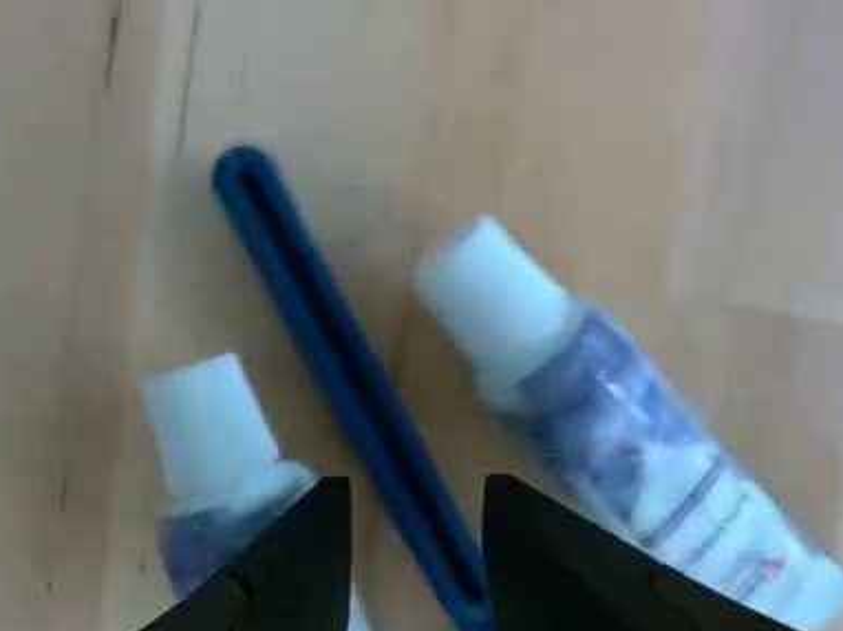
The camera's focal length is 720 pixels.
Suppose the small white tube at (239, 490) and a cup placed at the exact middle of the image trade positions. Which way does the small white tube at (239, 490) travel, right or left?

Right

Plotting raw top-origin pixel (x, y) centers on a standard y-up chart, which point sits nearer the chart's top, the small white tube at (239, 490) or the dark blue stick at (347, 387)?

The small white tube

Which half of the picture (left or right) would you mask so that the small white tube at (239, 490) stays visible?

Right

